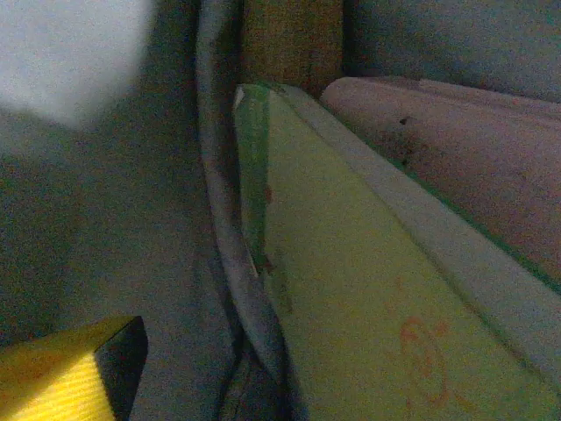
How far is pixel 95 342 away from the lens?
7.4 cm

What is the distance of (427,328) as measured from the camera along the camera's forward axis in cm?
5.7

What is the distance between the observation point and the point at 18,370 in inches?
2.62

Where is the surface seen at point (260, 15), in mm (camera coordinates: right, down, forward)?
(-7, -71, 125)

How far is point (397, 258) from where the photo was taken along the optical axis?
6.1 centimetres

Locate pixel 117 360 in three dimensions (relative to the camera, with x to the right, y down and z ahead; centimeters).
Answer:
(-3.8, 3.5, 7.9)

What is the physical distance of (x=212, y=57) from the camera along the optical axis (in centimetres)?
14.0

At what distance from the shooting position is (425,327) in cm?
5.7

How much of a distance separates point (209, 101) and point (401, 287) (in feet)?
0.38

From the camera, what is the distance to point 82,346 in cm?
7.2

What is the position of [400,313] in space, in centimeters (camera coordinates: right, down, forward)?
(2.2, 1.9, 6.2)

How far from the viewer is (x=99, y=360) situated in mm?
72

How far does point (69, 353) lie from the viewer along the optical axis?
0.228ft
